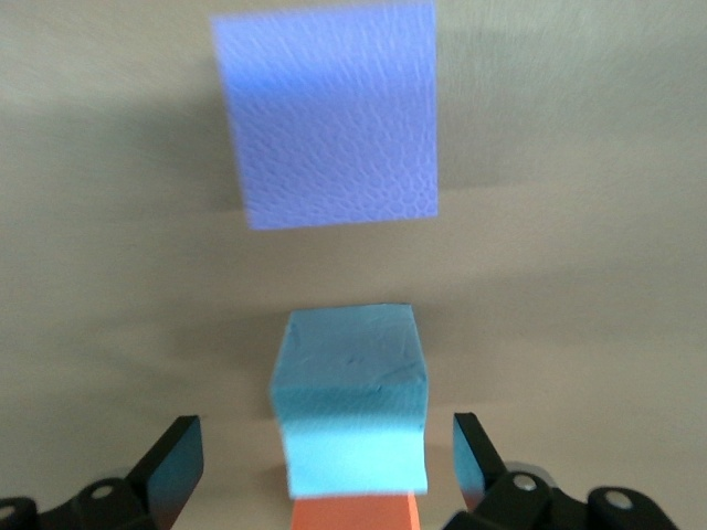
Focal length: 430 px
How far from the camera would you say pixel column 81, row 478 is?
26.5 centimeters
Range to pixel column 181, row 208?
19.5 centimeters
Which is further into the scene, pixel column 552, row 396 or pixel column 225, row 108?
Pixel column 552, row 396
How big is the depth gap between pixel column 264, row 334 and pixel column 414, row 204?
9.4 centimeters
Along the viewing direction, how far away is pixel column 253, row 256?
20.5 centimeters
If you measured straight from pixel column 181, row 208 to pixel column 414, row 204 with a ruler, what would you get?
11.9 centimeters
